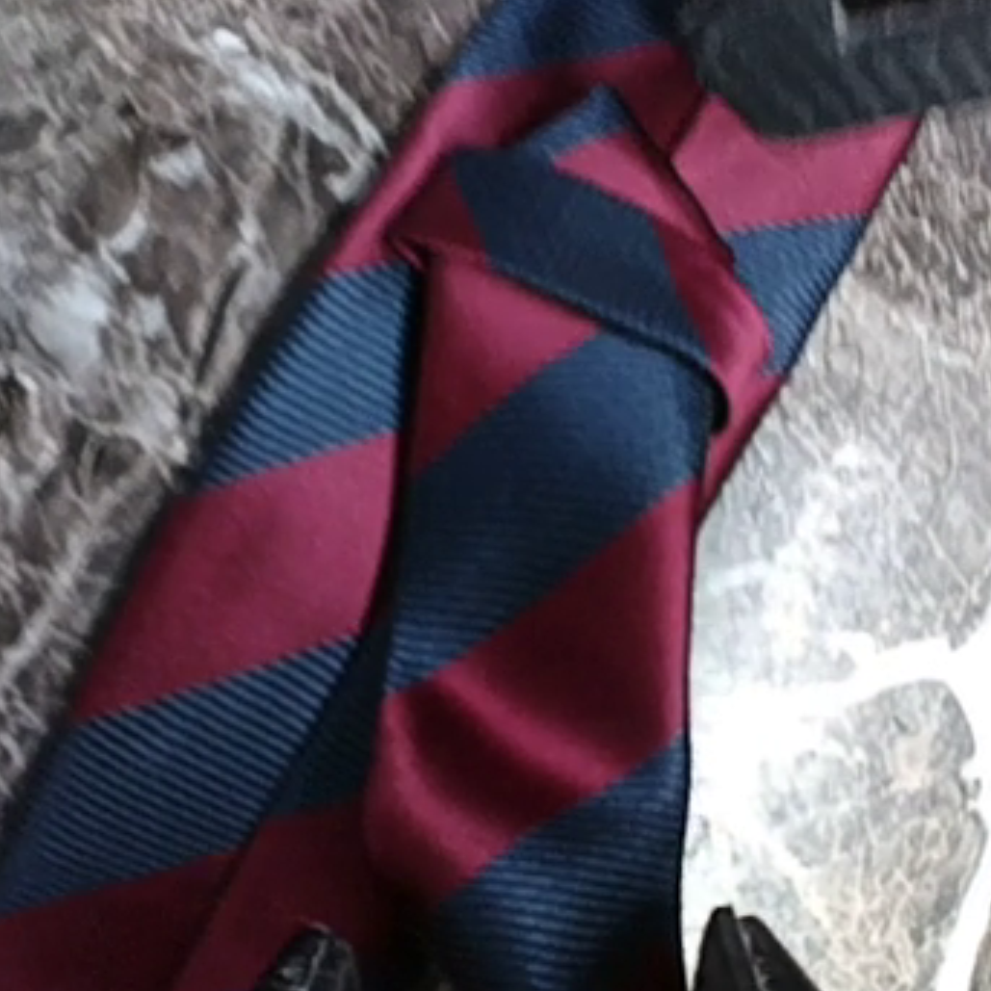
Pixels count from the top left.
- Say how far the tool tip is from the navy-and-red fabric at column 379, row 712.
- 3.2 cm.
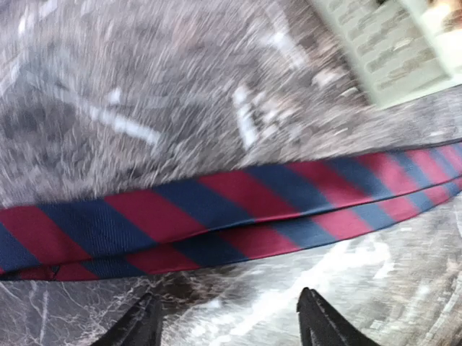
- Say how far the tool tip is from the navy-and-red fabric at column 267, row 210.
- 5.7 cm.
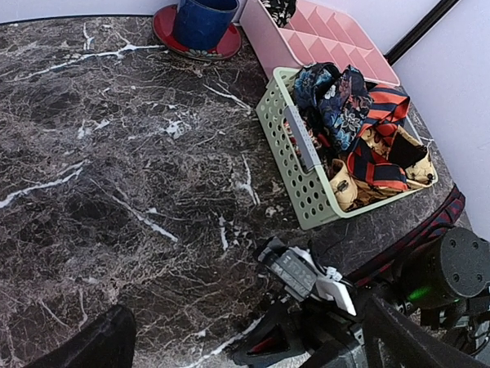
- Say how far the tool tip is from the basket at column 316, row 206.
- 23.9 cm.
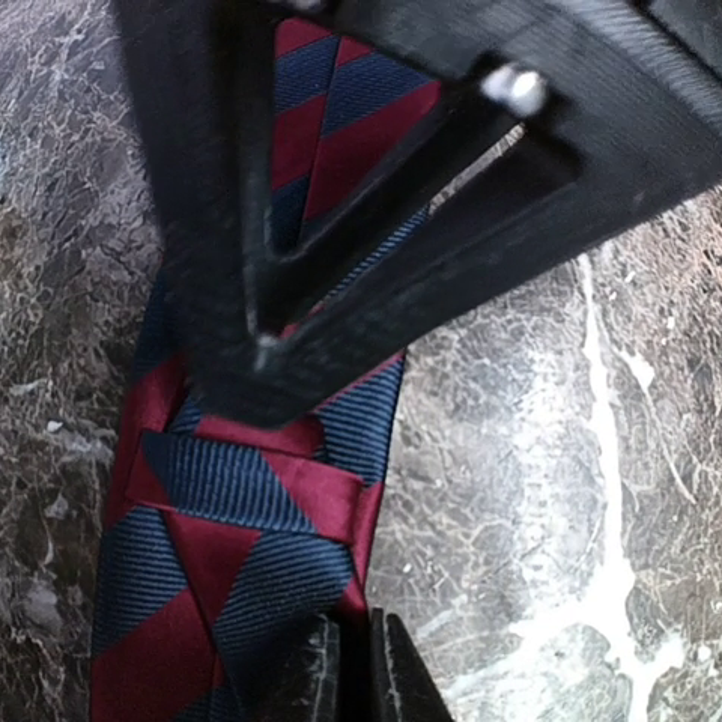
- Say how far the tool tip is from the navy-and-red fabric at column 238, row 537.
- 3.1 cm.
